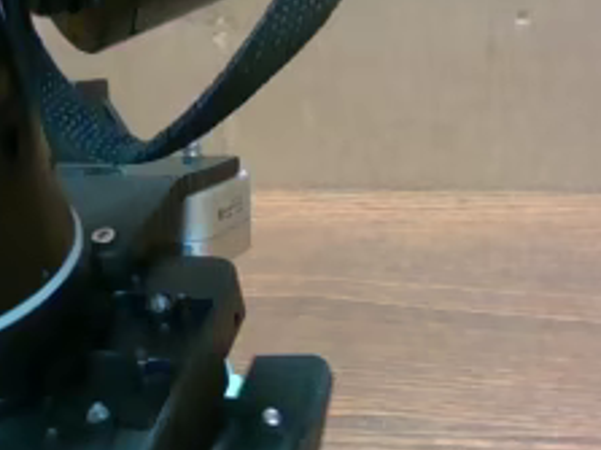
what is distance of the surface at (416,14) to the camera
Round it.
=> The camera's distance to the surface at (416,14) comes out to 58 centimetres.
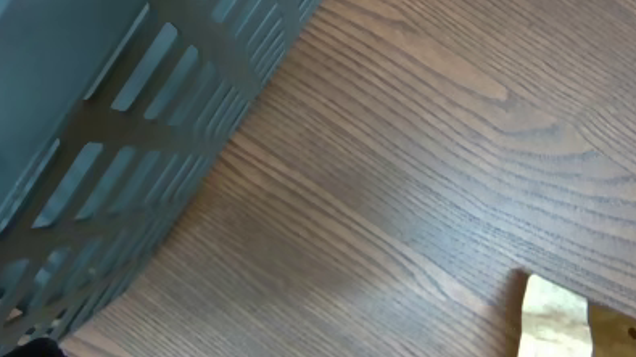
what is distance of the surface at (84,346) to the camera
Round it.
=> The camera's distance to the surface at (84,346) comes out to 35 centimetres.
